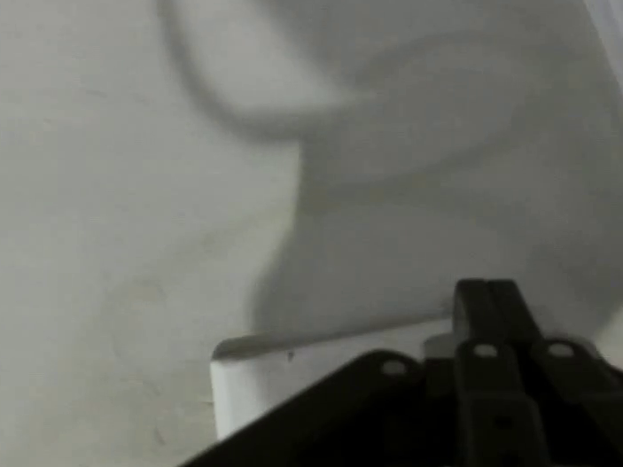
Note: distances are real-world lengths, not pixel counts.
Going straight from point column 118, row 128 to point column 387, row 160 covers 86 mm.
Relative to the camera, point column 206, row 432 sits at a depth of 176 mm.
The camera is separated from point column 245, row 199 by 205 mm.
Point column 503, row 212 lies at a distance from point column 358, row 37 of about 81 mm.
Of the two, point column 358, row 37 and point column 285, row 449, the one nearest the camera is point column 285, row 449.
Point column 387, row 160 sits 210 mm from the camera.
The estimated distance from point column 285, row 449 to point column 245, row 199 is 117 mm.
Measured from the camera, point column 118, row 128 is 216 mm away.
